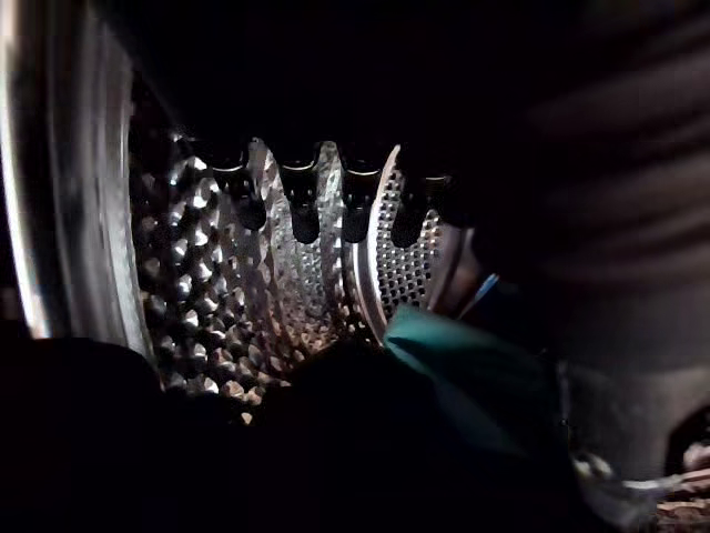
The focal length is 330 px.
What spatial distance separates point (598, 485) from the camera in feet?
0.284

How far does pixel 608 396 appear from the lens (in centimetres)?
8.0

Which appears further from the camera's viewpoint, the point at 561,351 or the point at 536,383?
the point at 536,383

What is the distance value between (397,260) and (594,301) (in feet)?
1.370

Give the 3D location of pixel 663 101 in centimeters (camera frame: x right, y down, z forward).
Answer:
(3.8, -2.3, 4.3)

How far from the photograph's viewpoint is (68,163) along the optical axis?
0.123m

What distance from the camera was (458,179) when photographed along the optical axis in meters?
0.062

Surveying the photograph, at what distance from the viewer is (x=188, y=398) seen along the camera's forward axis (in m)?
0.104

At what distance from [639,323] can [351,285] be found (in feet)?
1.254

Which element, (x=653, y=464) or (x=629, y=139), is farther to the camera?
(x=653, y=464)

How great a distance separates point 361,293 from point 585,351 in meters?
0.379

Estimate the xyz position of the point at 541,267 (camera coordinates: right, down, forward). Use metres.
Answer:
(0.035, -0.002, 0.067)

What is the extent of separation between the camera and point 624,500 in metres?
0.085

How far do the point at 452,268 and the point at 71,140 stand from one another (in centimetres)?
44.3

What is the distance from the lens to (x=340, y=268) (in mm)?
424

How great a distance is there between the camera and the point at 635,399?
74 millimetres

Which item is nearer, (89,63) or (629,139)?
(629,139)
